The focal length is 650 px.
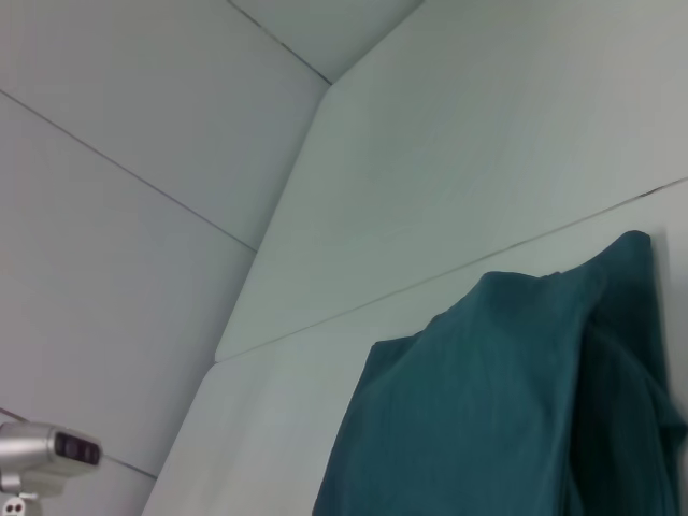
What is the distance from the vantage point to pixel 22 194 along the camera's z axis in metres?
0.904

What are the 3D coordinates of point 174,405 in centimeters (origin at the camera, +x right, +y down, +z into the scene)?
(-26.1, 21.5, 97.2)

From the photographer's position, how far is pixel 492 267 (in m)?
0.526

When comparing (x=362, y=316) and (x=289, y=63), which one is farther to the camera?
(x=289, y=63)

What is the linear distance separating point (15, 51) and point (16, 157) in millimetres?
156

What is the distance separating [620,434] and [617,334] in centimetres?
6.2

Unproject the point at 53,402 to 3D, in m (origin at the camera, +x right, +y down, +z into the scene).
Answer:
(-0.399, 0.191, 0.884)

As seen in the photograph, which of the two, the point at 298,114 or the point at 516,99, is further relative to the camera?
the point at 298,114

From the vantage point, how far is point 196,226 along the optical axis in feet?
3.427

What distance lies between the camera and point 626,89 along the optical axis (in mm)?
509

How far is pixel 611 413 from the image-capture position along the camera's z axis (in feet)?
1.098

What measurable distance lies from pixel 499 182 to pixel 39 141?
0.674 m

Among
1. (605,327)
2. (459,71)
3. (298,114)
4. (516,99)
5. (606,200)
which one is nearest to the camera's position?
(605,327)

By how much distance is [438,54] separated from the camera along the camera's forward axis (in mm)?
898

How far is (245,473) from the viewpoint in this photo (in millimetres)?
686

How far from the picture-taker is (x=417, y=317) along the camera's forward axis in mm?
576

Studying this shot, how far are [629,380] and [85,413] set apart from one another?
2.546ft
